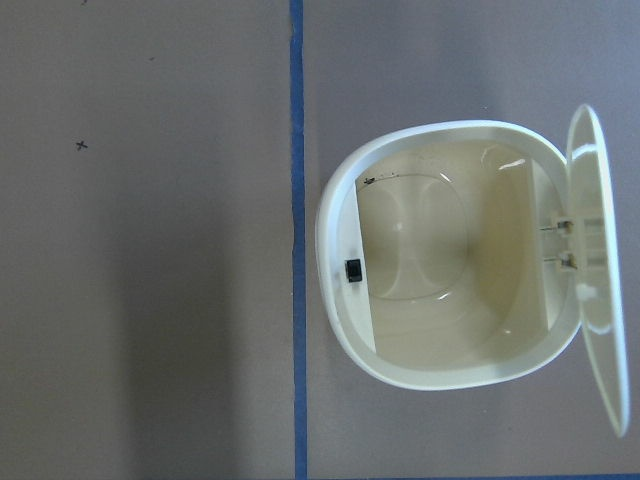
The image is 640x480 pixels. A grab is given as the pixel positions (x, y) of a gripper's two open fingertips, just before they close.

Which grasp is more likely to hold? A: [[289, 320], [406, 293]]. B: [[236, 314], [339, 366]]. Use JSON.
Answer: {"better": "A", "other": "finger_hits_object"}

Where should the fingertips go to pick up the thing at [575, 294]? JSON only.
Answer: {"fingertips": [[288, 212], [391, 264]]}

